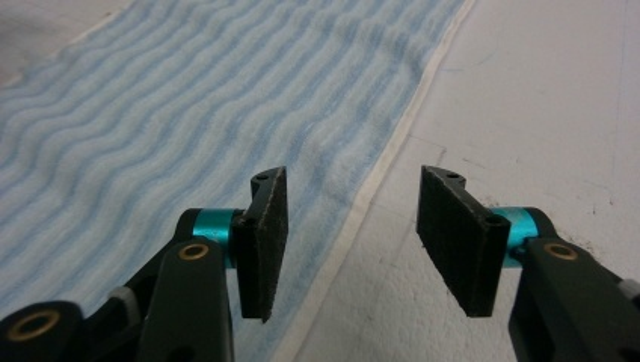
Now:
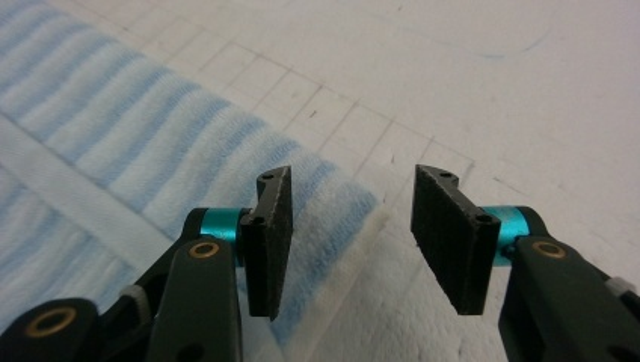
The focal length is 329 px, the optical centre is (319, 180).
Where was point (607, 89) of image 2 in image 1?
[548, 87]
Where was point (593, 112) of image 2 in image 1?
[539, 104]
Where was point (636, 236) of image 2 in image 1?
[582, 193]
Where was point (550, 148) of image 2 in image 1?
[507, 134]
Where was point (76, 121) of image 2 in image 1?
[114, 142]
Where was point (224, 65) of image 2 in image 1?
[234, 92]
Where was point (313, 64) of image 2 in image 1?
[307, 86]
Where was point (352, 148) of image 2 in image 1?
[344, 146]
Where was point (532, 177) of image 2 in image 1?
[494, 156]
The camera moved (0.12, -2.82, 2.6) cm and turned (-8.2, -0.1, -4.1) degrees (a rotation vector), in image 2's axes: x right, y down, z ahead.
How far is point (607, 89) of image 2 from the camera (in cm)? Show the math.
In image 1: (548, 87)
Lens distortion: small
Corrected for the turn = (548, 87) rotated by (8.2, 0.1, 4.1) degrees = (568, 51)
Parallax in x = 568 - 607 = -39 px
Pixels from centre = 568 - 319 = 249 px
Depth = (focal length · move right - pixels from centre · move ahead) / parallax = (329 · 0.12 - 249 · 2.6) / (-39) = (39.48 - 647.4) / (-39) = -607.92 / (-39) = 15.6 cm
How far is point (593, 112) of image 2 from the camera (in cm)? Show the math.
In image 1: (539, 104)
Lens distortion: small
Corrected for the turn = (539, 104) rotated by (8.2, 0.1, 4.1) degrees = (556, 69)
Parallax in y = 69 - 112 = -43 px
Pixels from centre = 69 - 180 = -111 px
Depth = (focal length · move down - pixels from centre · move ahead) / parallax = (329 · (-2.82) - (-111) · 2.6) / (-43) = (-927.78 - (-288.6)) / (-43) = -639.18 / (-43) = 14.9 cm
